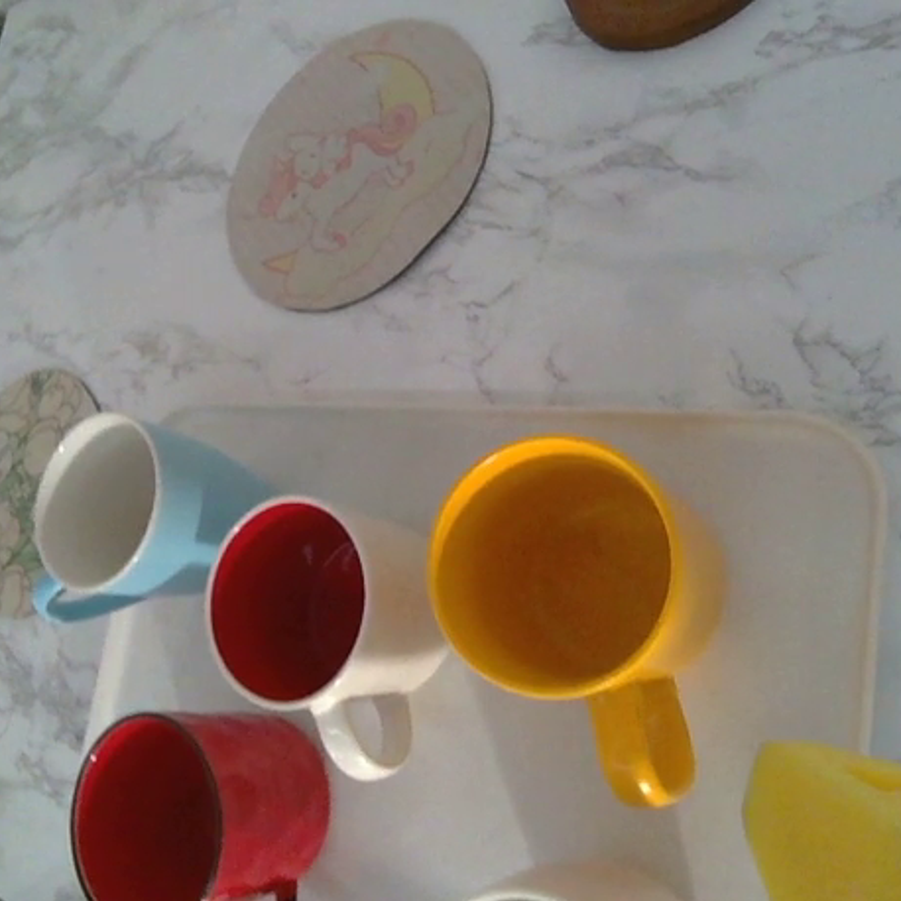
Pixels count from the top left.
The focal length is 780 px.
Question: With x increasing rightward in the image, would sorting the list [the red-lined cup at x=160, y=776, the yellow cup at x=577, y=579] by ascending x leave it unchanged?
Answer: Yes.

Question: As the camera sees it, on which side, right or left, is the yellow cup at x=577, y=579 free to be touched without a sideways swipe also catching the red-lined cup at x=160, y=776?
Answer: Right.

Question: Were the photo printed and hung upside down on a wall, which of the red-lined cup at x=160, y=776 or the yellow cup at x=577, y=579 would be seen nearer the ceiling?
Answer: The red-lined cup.

